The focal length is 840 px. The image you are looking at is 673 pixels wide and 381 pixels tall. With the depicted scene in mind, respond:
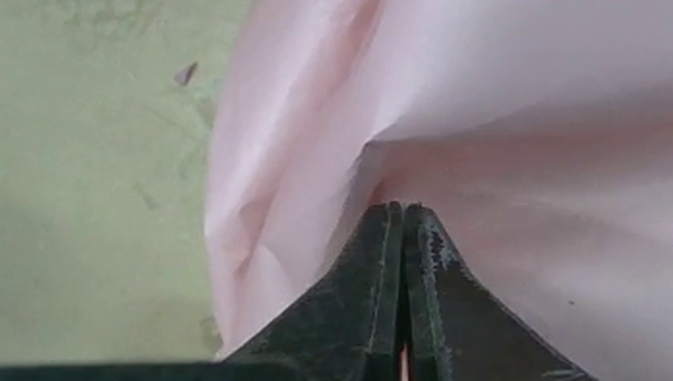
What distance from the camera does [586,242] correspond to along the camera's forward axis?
164mm

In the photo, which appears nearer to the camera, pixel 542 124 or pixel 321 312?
pixel 321 312

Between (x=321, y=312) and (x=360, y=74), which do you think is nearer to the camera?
(x=321, y=312)

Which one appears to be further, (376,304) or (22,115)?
(22,115)

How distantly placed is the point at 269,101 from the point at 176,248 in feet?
0.45

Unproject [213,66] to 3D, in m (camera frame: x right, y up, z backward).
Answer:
(-0.044, 0.045, -0.309)

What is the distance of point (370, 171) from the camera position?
14.7 centimetres

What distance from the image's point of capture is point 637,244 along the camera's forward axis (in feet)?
0.52

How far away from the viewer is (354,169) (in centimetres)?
14.3

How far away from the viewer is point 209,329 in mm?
317

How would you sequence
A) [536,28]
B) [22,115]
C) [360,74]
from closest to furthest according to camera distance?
[536,28] < [360,74] < [22,115]

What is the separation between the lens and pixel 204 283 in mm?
316

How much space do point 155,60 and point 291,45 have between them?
0.14 meters

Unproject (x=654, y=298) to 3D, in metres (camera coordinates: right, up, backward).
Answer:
(0.062, -0.021, -0.161)

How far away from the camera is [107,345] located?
33.8 centimetres

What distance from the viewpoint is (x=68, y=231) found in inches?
13.51

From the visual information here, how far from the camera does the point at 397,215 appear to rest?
134mm

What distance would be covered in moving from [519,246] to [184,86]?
17.9 centimetres

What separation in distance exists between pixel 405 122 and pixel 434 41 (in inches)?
0.55

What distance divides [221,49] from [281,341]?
232mm

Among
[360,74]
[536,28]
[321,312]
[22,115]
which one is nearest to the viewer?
[321,312]

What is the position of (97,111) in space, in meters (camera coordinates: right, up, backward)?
(-0.092, 0.031, -0.333)
